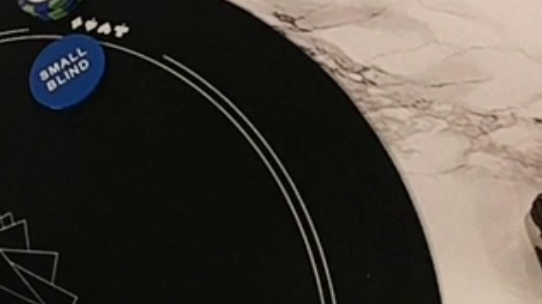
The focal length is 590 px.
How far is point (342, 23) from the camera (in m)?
0.311
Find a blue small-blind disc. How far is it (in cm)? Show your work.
Position in the image: (67, 70)
Opposite edges: (38, 101), (97, 42)
Size in the image = √((97 − 38)² + (101 − 42)²) = 83 px
Physical size ≈ 4.9 cm
Distance = focal length × physical size / size in the image = 590 × 4.9 / 83 = 34.8 cm
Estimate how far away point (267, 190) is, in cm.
27.9
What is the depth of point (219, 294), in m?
0.263
